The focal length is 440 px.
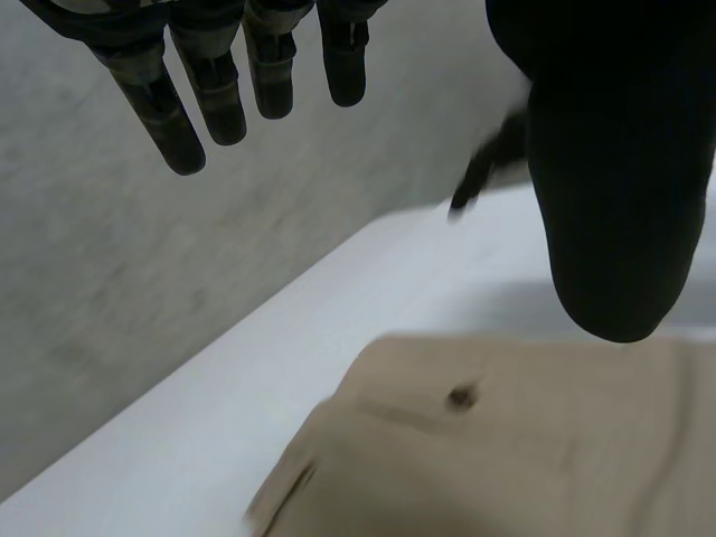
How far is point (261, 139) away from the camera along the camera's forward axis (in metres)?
0.79

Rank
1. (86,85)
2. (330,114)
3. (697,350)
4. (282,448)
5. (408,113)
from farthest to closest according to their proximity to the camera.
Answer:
(408,113) > (330,114) > (86,85) > (282,448) > (697,350)

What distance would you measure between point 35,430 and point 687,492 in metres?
0.66

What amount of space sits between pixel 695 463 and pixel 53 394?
0.66 m

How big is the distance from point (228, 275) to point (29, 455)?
350 millimetres

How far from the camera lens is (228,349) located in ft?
2.10

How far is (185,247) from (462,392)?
0.51m

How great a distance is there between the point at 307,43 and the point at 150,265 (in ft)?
1.76

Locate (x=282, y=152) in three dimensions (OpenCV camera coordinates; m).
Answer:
(-0.142, -0.222, 0.815)

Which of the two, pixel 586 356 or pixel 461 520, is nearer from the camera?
pixel 461 520

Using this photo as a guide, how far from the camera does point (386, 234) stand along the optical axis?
82.4 cm

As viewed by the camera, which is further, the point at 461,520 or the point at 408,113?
the point at 408,113

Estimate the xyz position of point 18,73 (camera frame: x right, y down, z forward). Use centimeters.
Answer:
(-42.6, -24.9, 54.6)

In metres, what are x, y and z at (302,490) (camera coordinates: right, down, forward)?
(-0.041, 0.157, 0.315)

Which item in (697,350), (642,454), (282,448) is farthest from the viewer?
(282,448)

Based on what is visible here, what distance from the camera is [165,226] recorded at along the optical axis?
66.2 centimetres

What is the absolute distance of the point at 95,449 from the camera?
1.746ft

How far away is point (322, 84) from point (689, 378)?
81.3cm

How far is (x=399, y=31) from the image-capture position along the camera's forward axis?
3.501 ft

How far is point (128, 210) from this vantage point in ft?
2.06

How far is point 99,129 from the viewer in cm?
60.5

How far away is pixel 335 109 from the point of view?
2.986 feet

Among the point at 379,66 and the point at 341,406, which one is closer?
the point at 341,406
